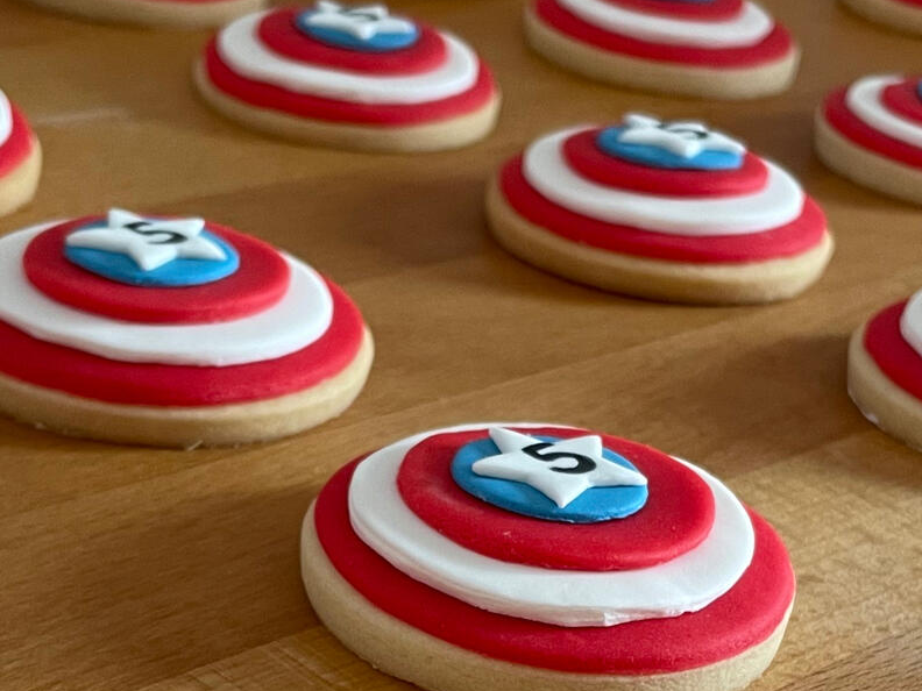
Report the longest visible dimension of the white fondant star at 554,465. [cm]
2.5 centimeters
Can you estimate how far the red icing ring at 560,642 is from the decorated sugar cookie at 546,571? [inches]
0.4 inches
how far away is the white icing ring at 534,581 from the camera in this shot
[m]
0.348 meters
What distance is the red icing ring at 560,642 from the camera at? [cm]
34.4 centimeters
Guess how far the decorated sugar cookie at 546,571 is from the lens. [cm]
34.9 centimeters
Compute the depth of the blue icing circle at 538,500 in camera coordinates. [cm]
35.5 centimeters
